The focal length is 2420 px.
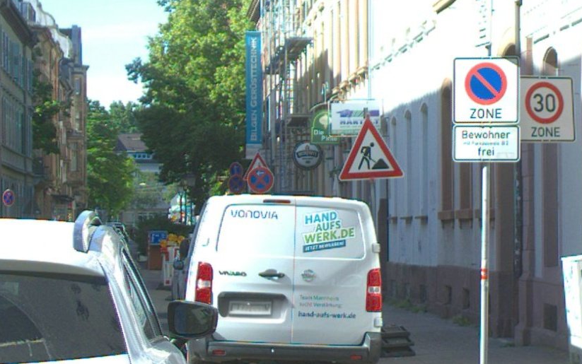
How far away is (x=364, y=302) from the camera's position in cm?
2287

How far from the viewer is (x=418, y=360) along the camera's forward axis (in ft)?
90.2

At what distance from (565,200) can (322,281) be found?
6753 millimetres

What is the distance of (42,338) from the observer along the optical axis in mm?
7138

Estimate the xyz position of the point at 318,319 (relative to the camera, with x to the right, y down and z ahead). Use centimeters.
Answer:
(26, 128, 2280)

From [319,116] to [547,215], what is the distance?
36628mm

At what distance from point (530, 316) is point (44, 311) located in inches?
1023

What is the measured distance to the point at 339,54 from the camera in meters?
66.8

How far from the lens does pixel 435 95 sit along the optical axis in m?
43.0

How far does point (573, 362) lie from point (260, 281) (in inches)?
172

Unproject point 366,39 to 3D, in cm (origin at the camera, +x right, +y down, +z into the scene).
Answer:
(182, -337, 5820)

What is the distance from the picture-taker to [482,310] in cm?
3628

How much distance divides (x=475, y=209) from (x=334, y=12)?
3393 cm

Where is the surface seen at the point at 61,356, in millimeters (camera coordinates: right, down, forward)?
(-651, 492, 6837)

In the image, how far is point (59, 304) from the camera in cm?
688

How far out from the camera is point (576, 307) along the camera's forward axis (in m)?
27.6

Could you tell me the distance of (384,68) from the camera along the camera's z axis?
170 feet
